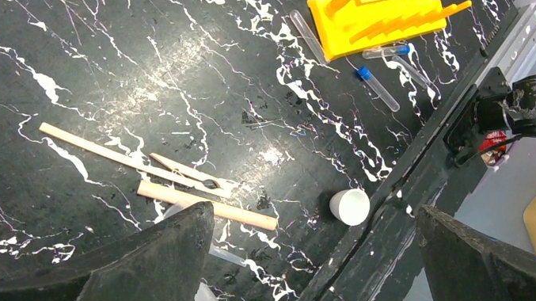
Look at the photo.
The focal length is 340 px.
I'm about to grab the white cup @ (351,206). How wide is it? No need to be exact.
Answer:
~5 cm
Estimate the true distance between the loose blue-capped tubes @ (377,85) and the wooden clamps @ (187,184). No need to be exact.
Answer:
~29 cm
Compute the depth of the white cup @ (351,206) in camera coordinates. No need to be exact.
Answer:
~42 cm
